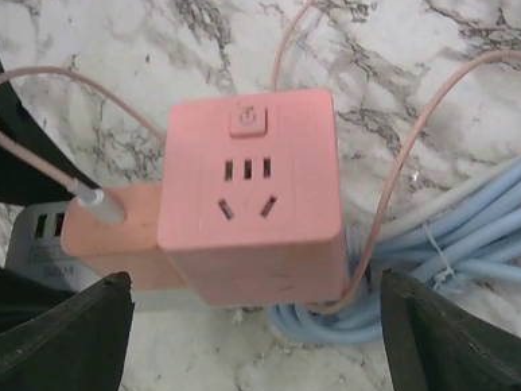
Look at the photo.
> How far forward is the plug at <252, 219>, measured from the fingertips along where the gripper points? Roughly is fine.
Looks like 2 cm.
